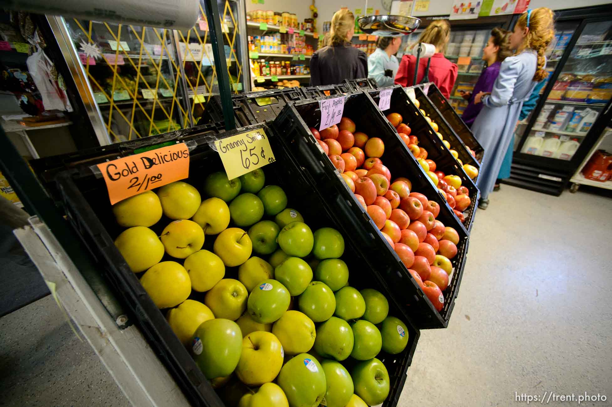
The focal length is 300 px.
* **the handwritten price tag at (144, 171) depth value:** 49 centimeters
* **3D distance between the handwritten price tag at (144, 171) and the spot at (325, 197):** 38 centimeters
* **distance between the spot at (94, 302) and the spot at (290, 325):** 32 centimeters
